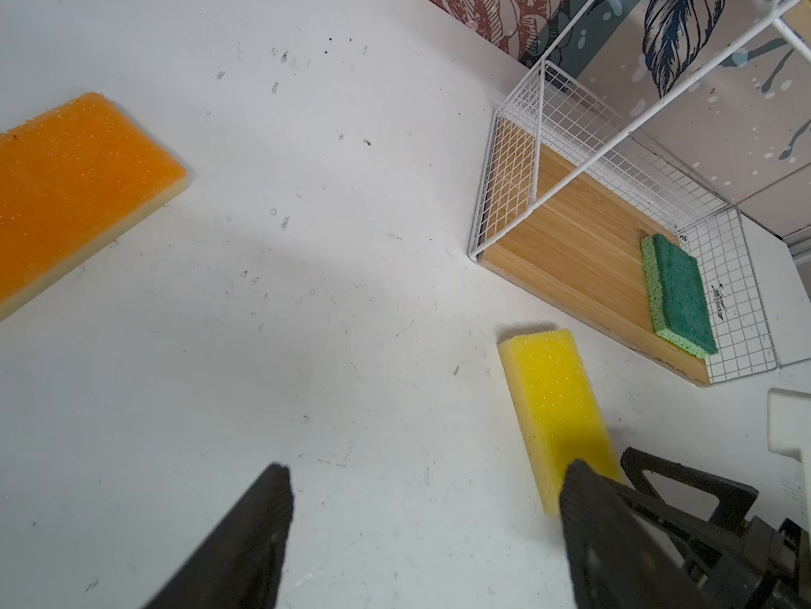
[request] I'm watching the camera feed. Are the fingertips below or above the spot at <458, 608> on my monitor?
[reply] The fingertips appear above the spot at <458, 608> in the shot.
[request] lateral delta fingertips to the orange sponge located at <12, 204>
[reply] 199 mm to the left, roughly.
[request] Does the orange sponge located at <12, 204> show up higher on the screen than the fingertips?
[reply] Yes.
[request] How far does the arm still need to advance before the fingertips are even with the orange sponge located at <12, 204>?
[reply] Still 129 mm.
